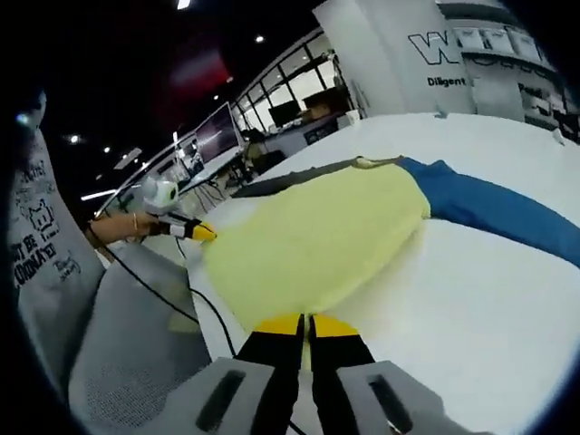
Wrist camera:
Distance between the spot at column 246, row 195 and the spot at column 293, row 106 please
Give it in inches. 111.2
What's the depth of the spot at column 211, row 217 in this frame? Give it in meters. 0.611
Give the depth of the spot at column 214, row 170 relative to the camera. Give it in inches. 27.0
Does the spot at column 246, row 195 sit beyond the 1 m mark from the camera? No
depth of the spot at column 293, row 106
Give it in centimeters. 272.3
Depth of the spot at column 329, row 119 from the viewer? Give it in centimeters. 219.5
